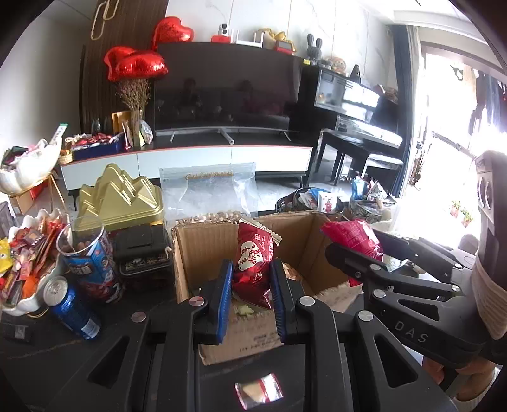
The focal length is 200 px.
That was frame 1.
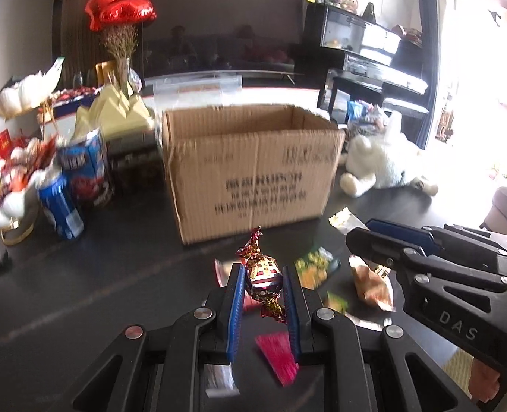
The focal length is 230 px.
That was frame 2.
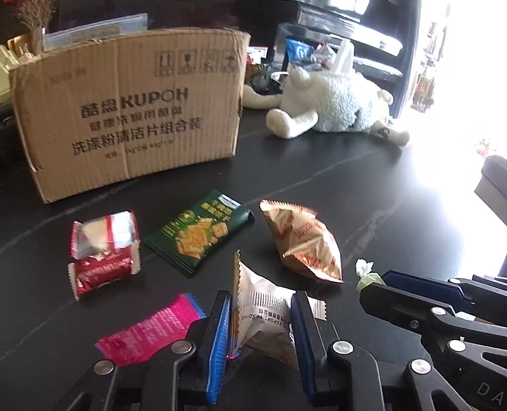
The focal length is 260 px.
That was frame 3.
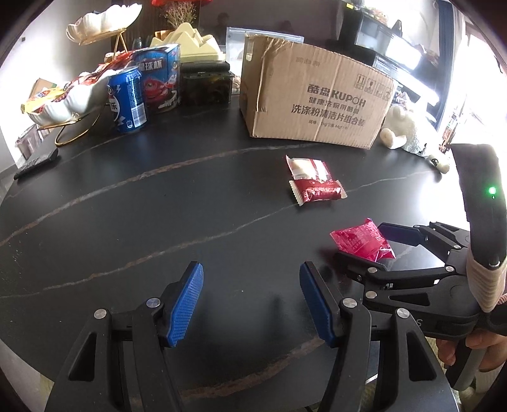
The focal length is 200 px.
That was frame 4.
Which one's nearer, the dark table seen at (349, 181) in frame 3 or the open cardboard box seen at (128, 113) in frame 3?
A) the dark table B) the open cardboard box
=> B
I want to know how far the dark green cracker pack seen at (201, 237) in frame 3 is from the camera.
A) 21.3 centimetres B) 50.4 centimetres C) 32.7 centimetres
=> A
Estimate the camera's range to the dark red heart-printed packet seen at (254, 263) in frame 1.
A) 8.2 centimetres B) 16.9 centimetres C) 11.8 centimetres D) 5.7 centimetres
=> C
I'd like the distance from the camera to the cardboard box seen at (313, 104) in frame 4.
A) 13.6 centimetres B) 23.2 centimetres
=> B
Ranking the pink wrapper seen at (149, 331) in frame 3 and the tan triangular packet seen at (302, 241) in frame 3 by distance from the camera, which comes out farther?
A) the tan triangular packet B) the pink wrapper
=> A
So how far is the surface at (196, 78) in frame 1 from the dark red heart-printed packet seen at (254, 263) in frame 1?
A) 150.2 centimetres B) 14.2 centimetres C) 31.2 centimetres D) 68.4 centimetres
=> A
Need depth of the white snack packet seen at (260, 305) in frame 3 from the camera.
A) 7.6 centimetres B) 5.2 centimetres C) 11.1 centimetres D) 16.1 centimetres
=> C
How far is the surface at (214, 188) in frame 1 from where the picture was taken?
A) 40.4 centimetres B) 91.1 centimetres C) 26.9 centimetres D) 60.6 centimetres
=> A
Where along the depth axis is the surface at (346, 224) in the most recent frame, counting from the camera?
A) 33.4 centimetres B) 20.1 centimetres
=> B
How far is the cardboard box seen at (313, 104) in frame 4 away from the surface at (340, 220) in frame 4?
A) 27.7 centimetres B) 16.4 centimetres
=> B
